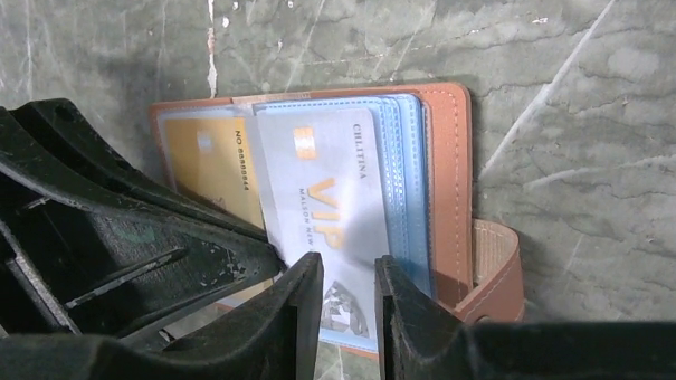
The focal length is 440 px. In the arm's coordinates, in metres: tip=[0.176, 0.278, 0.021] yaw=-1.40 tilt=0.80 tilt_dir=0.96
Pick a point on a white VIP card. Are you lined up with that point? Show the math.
White VIP card: pixel (316, 163)
Going straight down, the gripper lands at: (363, 255)
Offset right in the picture ≈ -0.019 m
Offset up in the picture ≈ 0.030 m
Picture right, in the arm's axes = (cos(yaw), sin(yaw)) = (cos(-1.40), sin(-1.40)) = (0.170, -0.985)
Picture up, in the arm's axes = (-sin(yaw), cos(yaw)) = (0.985, 0.170)
Move = offset right · picture right + offset up · picture up = -0.019 · (0.170, -0.985) + 0.030 · (0.985, 0.170) = (0.026, 0.024) m
Target = tip + move = (0.176, 0.278) + (0.026, 0.024) = (0.202, 0.302) m
Length of the move = √(0.026² + 0.024²) = 0.035 m
Lined up (within 0.02 m)? 0.035 ≥ 0.02, so no
